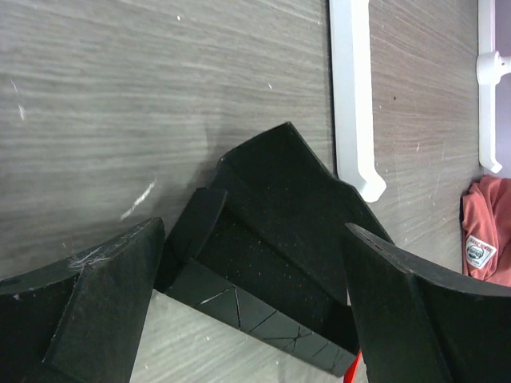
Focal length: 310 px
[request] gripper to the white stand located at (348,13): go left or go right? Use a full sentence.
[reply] To line up with the white stand located at (348,13), the gripper must shift right.
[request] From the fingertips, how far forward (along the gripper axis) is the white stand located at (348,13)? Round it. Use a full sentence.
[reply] In the pointing direction, the distance still to close between the jaws and the white stand located at (348,13) is 0.17m.
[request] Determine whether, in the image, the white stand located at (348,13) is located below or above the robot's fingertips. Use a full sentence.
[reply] The white stand located at (348,13) appears above the robot's fingertips in the image.
